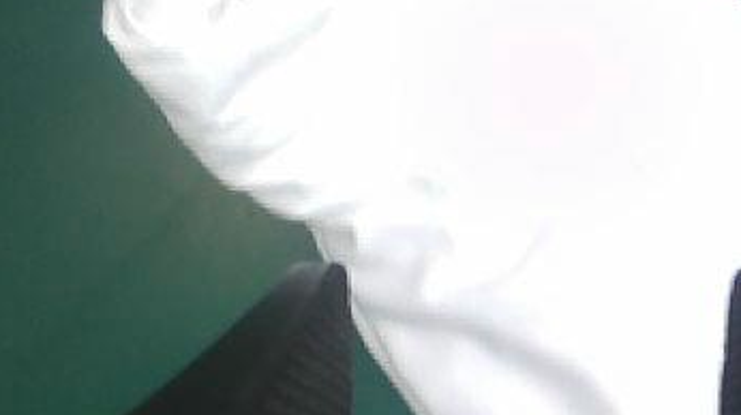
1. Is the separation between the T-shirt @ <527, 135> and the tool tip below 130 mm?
Nope
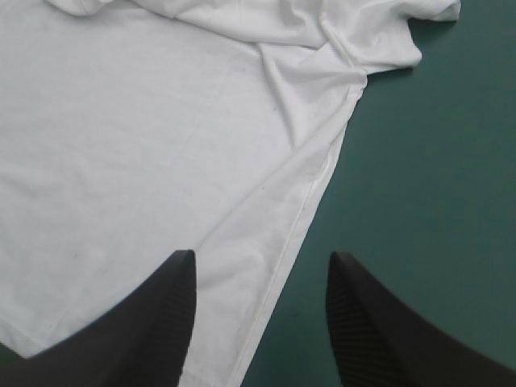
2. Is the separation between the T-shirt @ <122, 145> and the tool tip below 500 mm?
Yep
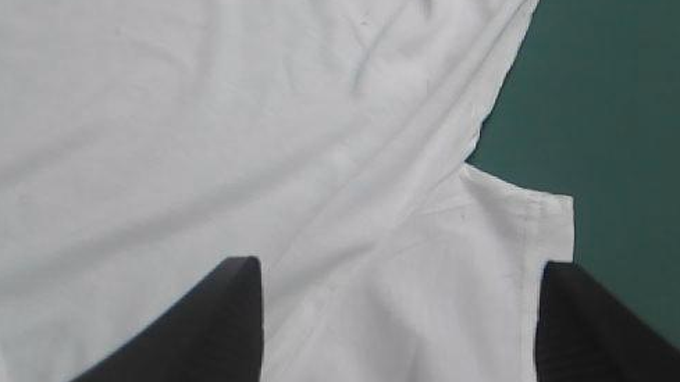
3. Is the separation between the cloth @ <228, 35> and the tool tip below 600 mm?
Yep
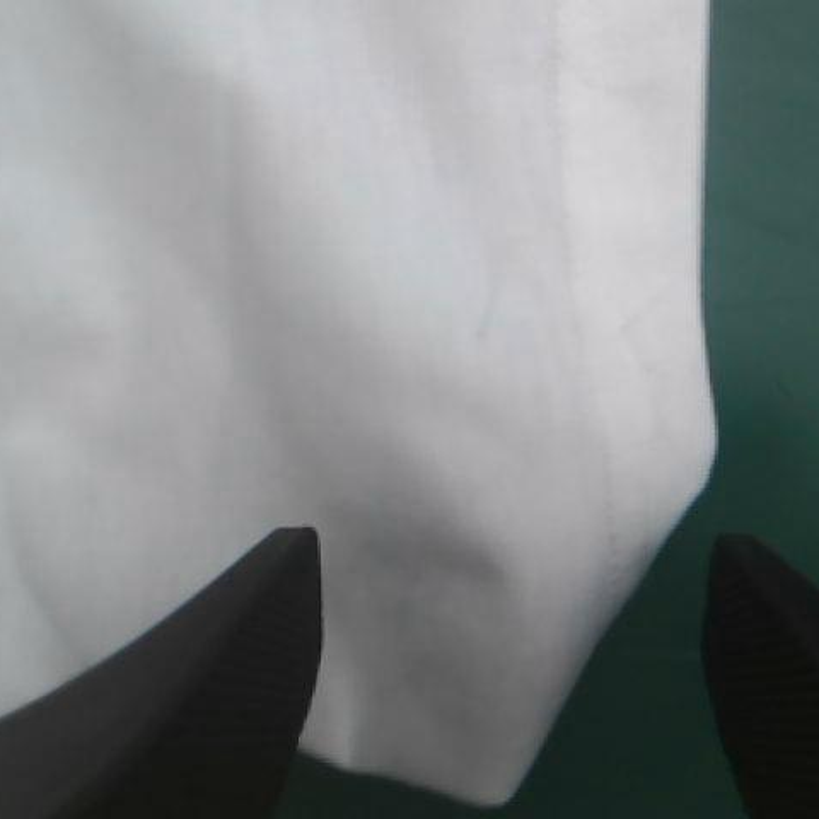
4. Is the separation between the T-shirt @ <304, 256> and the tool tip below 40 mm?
Nope
